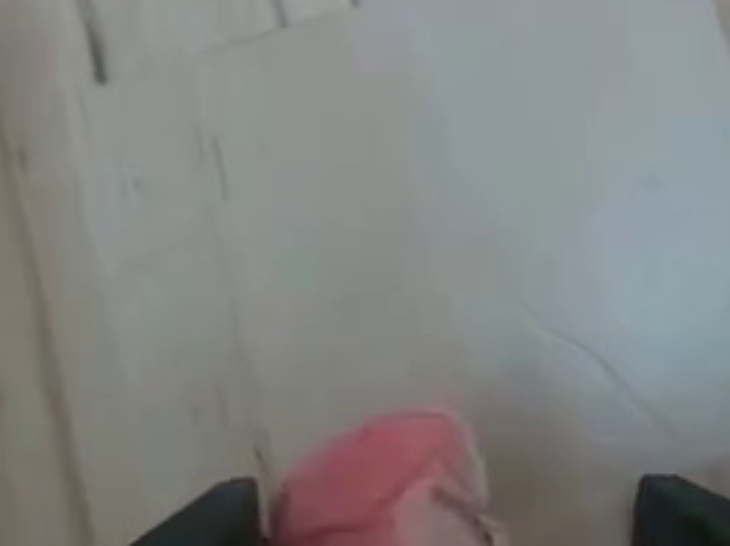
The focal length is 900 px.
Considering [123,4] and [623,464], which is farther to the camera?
[123,4]

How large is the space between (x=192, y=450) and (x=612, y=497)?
2.17 inches

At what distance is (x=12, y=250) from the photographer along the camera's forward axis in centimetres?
12.8

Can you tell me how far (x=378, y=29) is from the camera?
127 millimetres

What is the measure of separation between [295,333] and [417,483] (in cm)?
3.2

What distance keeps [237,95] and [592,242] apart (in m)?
0.053

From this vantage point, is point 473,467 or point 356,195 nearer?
point 473,467

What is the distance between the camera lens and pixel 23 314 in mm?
126

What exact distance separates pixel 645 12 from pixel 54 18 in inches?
3.28

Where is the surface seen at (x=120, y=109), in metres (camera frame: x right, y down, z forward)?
(-0.035, -0.023, 0.130)

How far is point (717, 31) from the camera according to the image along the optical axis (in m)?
0.122

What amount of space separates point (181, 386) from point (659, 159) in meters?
0.070

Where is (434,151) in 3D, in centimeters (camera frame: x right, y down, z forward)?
(0.9, -1.6, 12.3)

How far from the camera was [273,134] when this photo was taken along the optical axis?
126mm

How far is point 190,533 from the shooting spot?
3.36 inches

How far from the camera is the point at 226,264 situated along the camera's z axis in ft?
0.406

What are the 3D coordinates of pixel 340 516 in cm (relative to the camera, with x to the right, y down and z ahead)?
(-0.3, 2.7, 9.7)

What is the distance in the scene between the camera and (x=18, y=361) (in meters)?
0.125

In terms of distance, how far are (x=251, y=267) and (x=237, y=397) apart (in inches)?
0.70

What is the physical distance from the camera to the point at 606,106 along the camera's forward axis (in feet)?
0.399
